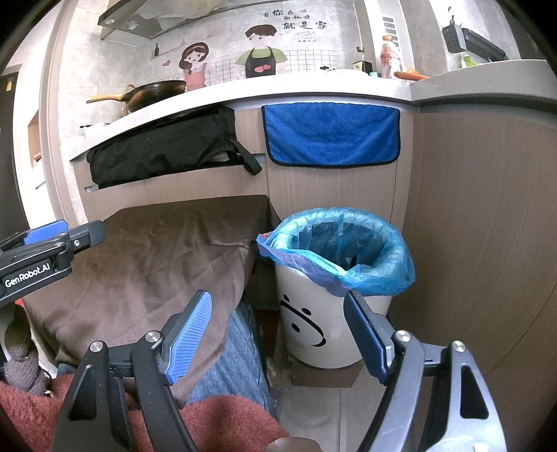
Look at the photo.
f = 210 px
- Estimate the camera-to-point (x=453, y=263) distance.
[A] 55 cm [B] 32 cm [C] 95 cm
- B
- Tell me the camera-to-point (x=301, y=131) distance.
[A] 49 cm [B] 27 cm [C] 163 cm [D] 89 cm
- A
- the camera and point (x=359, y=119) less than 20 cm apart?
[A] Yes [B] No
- B
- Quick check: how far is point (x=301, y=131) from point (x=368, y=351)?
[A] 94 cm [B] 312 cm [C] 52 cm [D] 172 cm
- C
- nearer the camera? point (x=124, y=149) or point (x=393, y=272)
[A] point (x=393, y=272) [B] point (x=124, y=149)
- A
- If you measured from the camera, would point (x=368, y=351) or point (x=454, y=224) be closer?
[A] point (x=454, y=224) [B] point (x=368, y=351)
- B
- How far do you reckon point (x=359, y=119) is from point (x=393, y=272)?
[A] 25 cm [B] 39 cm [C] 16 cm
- B
